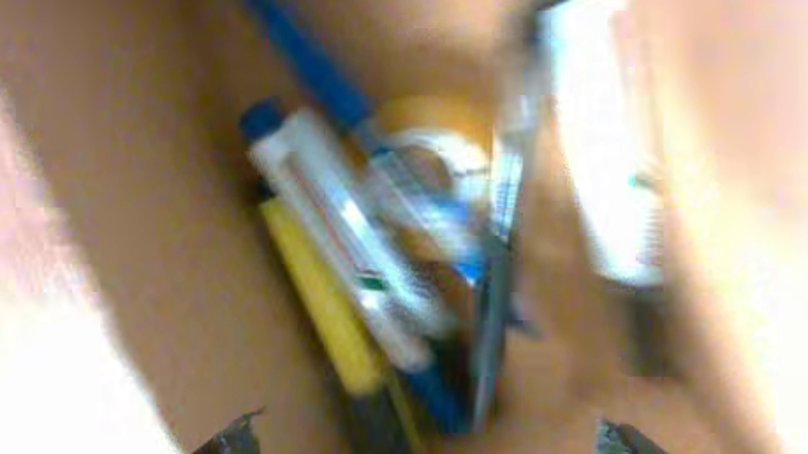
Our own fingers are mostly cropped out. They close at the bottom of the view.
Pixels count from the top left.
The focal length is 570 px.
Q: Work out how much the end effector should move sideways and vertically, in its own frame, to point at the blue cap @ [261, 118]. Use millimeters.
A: The gripper should go 49 millimeters left and 35 millimeters up.
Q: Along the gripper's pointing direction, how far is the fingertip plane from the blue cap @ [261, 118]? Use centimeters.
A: About 8.9 centimeters along the axis.
